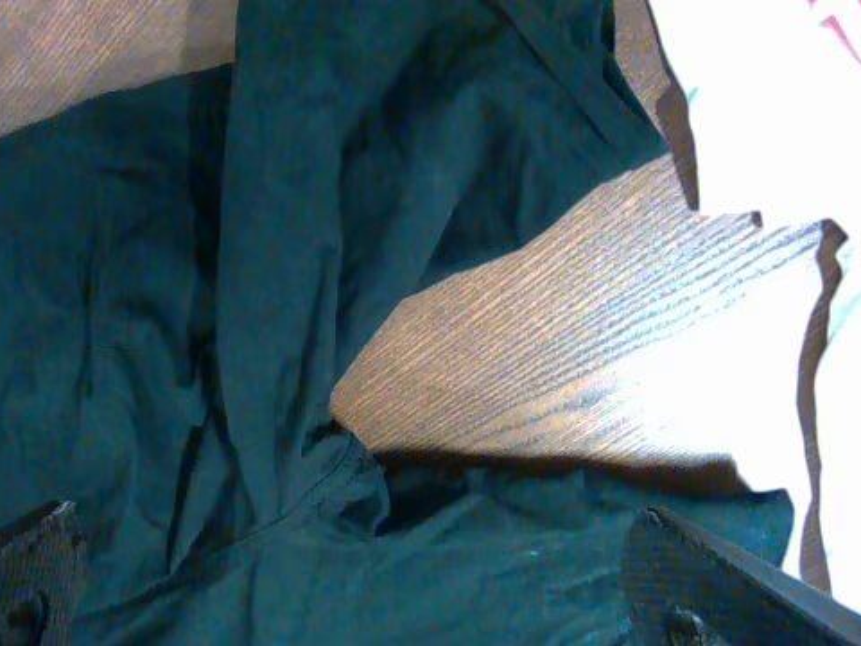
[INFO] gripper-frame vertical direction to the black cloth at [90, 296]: Down
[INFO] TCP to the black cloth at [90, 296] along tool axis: 20.9 centimeters
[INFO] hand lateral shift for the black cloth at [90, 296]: Left 13.9 centimeters
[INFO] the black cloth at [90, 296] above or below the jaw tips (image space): Above
